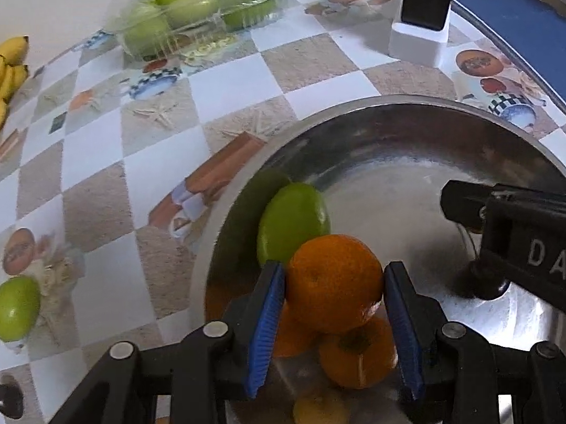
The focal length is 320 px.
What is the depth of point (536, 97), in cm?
23.8
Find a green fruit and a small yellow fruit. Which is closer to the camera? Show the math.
Green fruit: pixel (294, 218), depth ≈ 15.3 cm
Small yellow fruit: pixel (320, 414), depth ≈ 11.6 cm
Comparison: 11.6 < 15.3
Answer: small yellow fruit
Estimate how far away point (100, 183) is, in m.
0.194
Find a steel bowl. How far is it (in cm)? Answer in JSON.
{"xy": [381, 159], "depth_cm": 19.8}
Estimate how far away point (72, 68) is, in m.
0.270
